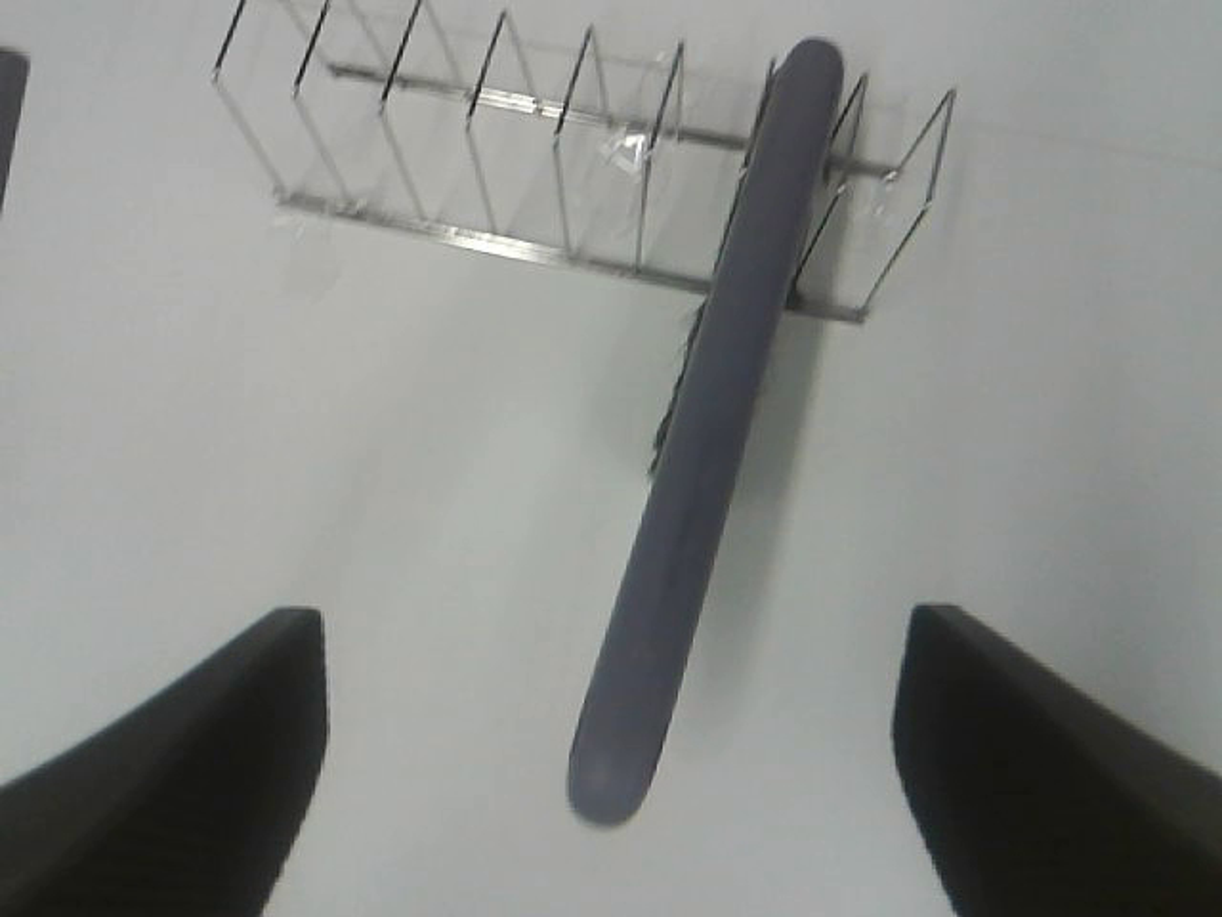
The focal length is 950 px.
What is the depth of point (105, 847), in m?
0.07
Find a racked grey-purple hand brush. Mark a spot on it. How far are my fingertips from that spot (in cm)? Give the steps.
Where the fingertips would meet: pixel (612, 674), depth: about 12.0 cm
Racked grey-purple hand brush: pixel (711, 440), depth: about 33.5 cm
Forward = object depth - fingertip depth = 33.5 - 12.0 = 21.5 cm
Right of the fingertips: about 3.5 cm
Down from the fingertips: about -2.6 cm
Straight-line distance = sqrt(forward^2 + right^2 + down^2) = sqrt(21.5^2 + 3.5^2 + (-2.6)^2) = 21.9 cm
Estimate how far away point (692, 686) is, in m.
0.44
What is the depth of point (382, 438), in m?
0.46
